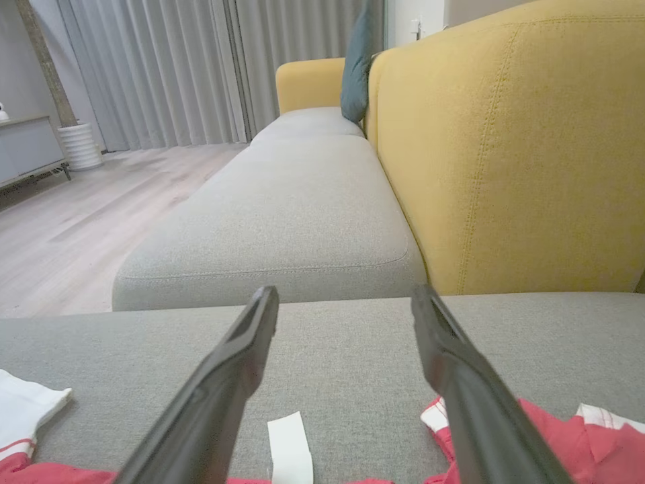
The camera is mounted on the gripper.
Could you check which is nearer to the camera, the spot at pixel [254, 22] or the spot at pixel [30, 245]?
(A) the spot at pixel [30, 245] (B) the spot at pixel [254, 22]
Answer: (A) the spot at pixel [30, 245]
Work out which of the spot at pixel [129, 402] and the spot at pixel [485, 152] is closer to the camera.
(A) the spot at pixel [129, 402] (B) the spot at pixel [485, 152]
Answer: (A) the spot at pixel [129, 402]
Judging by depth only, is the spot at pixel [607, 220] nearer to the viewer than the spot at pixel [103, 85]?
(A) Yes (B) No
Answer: (A) Yes
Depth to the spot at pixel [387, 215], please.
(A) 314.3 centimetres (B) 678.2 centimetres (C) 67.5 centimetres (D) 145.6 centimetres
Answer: (C) 67.5 centimetres
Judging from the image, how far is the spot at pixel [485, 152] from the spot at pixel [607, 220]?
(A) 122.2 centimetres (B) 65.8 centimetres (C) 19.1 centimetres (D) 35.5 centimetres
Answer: (C) 19.1 centimetres
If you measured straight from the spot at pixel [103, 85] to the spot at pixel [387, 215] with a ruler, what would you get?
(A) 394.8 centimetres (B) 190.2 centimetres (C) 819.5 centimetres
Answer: (A) 394.8 centimetres
